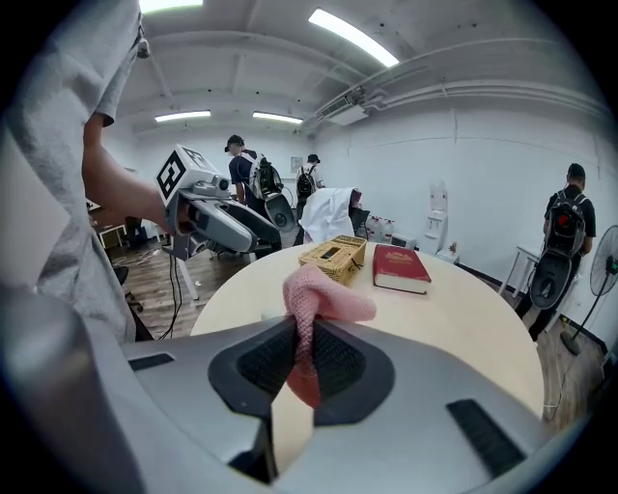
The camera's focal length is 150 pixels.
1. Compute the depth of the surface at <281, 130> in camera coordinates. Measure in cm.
Approx. 391.3cm
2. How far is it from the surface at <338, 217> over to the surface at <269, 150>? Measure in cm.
Approx. 432.0cm
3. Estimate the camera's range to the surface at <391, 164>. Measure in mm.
Approx. 2604mm
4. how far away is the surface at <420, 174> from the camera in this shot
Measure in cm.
Approx. 214.2cm
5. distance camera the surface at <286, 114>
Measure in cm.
Approx. 302.9cm
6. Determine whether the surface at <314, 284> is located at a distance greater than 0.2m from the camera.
No
